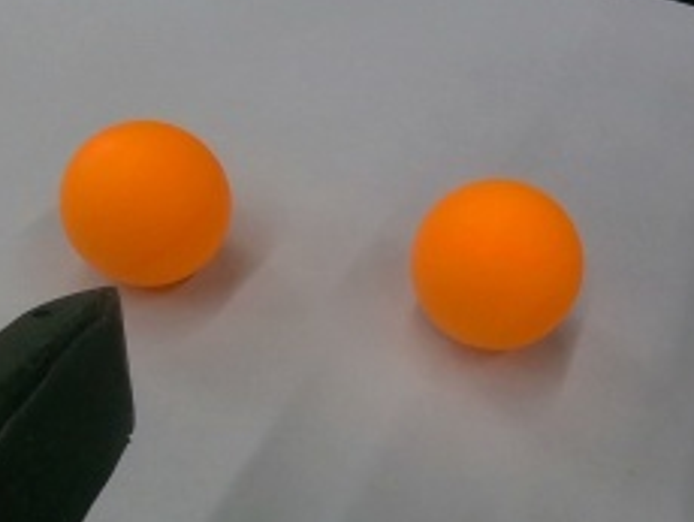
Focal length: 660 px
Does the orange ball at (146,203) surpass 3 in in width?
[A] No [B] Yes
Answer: [A]
